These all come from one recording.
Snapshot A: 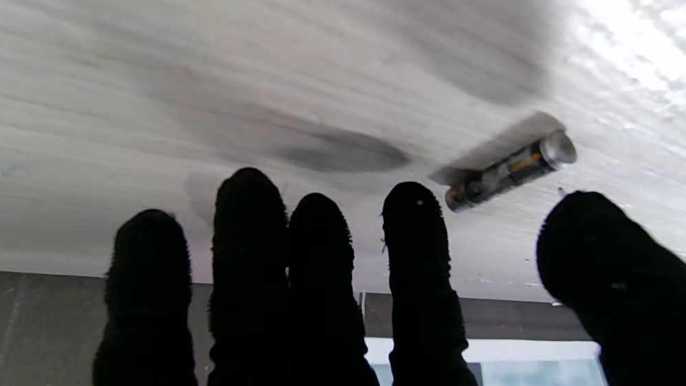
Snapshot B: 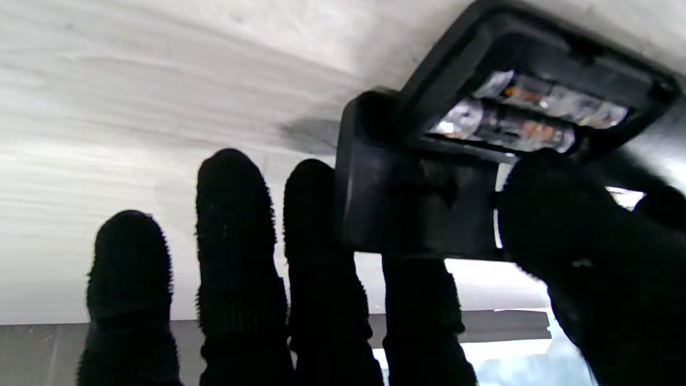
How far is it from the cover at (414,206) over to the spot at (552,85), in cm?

About 3.9 centimetres

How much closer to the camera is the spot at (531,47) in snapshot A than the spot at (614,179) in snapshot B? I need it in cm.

4.3 centimetres

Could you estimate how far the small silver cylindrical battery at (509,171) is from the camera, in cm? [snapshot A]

About 11.1 centimetres

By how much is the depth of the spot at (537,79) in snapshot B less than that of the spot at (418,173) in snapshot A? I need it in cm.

4.7 centimetres

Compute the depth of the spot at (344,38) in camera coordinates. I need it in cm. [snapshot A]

About 7.1 centimetres

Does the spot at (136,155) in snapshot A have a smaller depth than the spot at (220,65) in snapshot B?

No

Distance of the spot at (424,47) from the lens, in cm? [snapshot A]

About 7.3 centimetres

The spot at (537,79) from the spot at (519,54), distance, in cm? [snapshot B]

About 1.0 centimetres

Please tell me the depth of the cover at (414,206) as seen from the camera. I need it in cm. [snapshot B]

About 8.6 centimetres

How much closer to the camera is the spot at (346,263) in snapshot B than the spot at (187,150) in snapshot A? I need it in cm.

2.5 centimetres

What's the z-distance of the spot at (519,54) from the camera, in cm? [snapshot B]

About 7.2 centimetres

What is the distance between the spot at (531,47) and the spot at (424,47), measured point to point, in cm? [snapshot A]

About 2.1 centimetres

